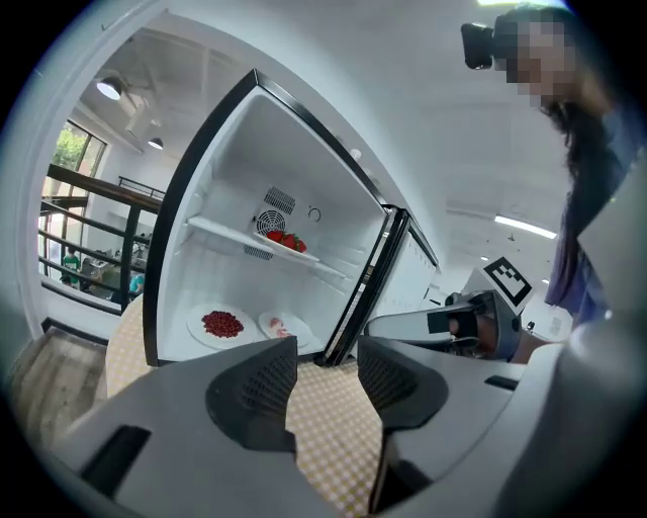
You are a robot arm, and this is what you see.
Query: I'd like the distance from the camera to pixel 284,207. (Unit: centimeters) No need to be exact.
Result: 42 cm.
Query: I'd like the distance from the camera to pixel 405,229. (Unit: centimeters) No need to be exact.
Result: 36 cm.
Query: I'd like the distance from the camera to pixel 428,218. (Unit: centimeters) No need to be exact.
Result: 252 cm.
